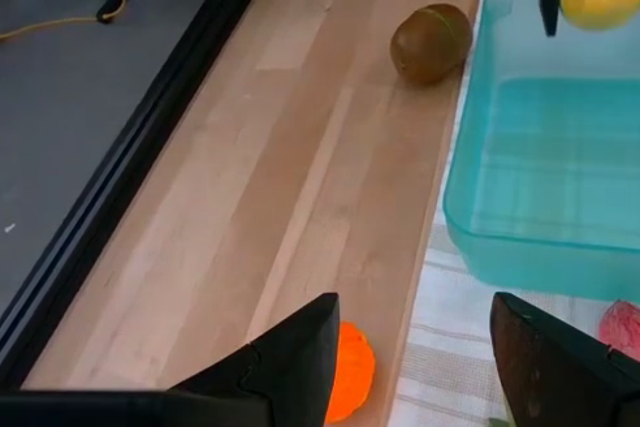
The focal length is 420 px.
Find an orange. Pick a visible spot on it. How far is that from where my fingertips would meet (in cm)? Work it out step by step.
Where the fingertips would meet: pixel (418, 312), depth: about 11.0 cm
Orange: pixel (347, 371), depth: about 20.3 cm
Ahead = object depth - fingertip depth = 20.3 - 11.0 = 9.3 cm
Right of the fingertips: about -2.5 cm
Down from the fingertips: about 4.5 cm
Distance = sqrt(ahead^2 + right^2 + down^2) = sqrt(9.3^2 + (-2.5)^2 + 4.5^2) = 10.6 cm
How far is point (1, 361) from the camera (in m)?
0.26
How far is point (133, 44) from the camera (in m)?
2.27
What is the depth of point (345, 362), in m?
0.20
